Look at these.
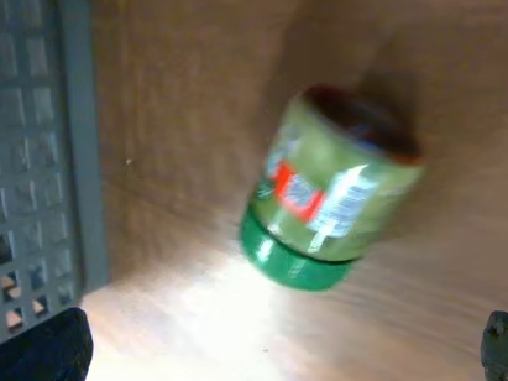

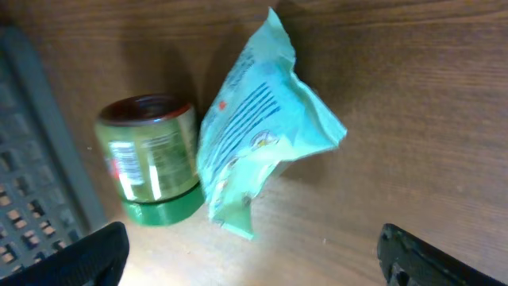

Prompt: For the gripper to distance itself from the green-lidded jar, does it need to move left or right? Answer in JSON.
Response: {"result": "right"}

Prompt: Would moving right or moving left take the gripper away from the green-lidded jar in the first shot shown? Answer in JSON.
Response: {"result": "left"}

